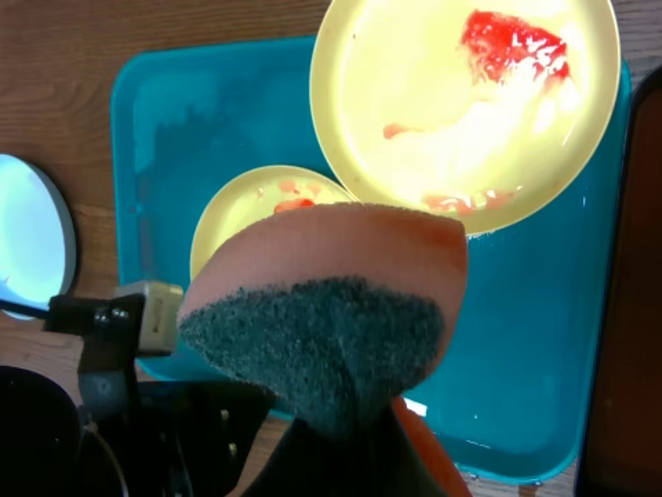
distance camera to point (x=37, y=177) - 47.4 centimeters.
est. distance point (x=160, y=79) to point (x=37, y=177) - 18.8 centimeters.
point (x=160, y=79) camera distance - 40.1 centimeters.
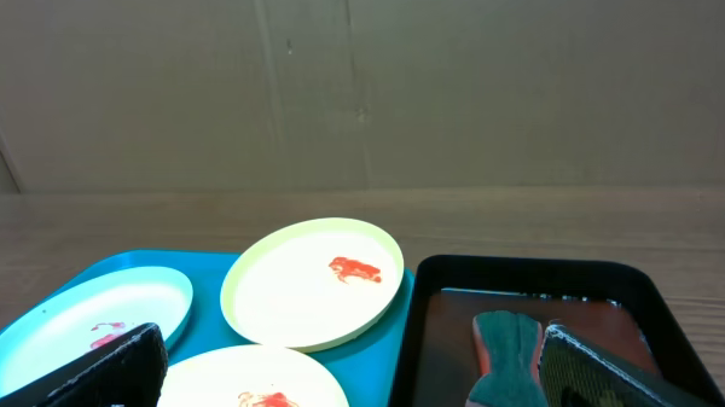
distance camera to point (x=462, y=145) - 59.0 centimeters.
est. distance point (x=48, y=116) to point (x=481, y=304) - 88.3 centimeters.
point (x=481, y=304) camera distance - 36.0 centimeters.
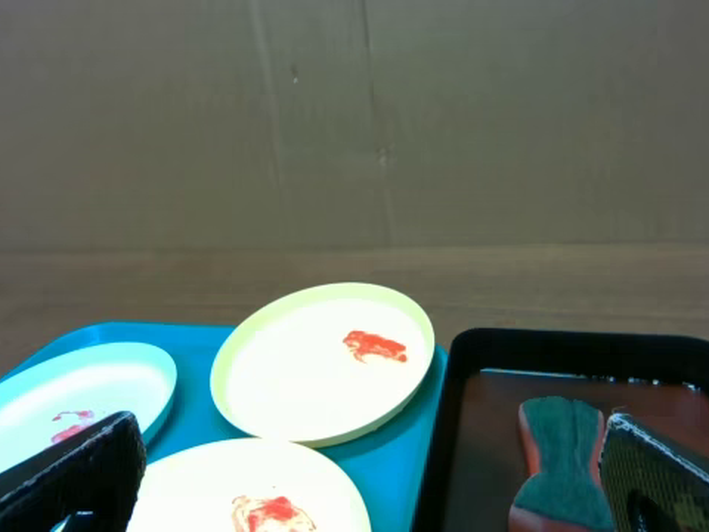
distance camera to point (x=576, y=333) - 34.7 centimeters.
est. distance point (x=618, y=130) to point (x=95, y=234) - 78.2 centimeters.
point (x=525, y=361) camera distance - 36.6 centimeters.
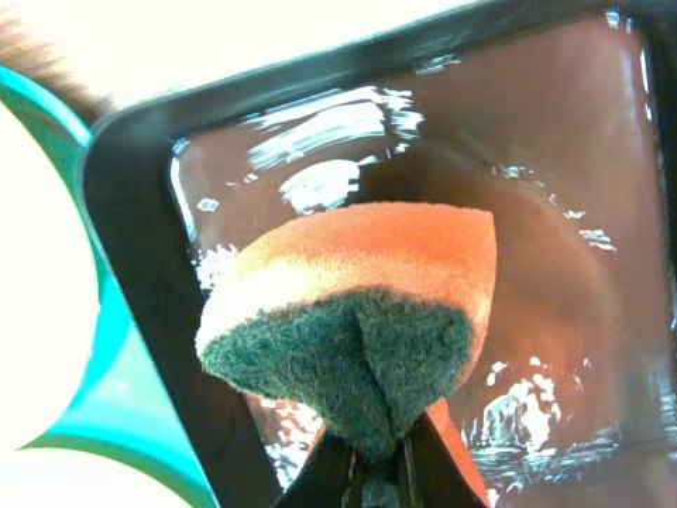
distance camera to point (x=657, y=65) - 13.5 centimeters.
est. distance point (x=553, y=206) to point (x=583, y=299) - 3.8 centimeters.
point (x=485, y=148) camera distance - 15.3 centimeters.
